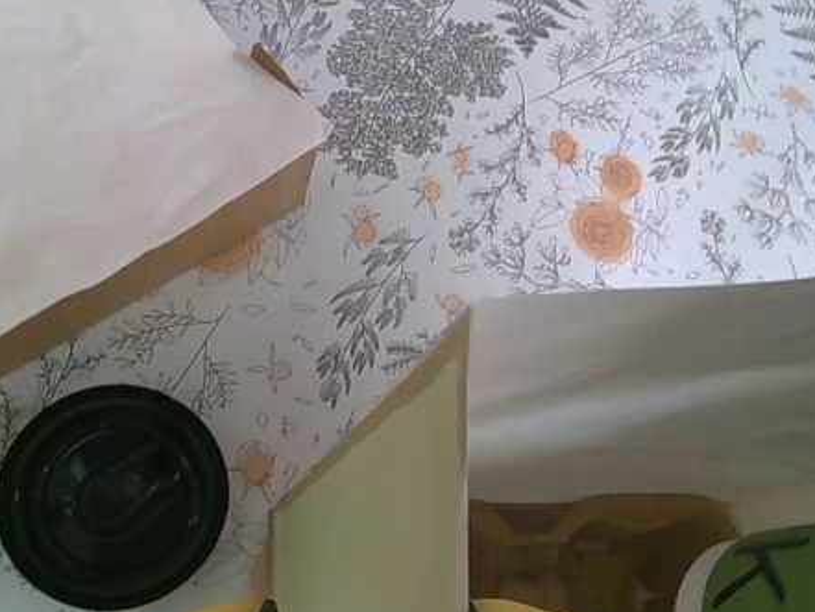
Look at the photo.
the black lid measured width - 90 mm
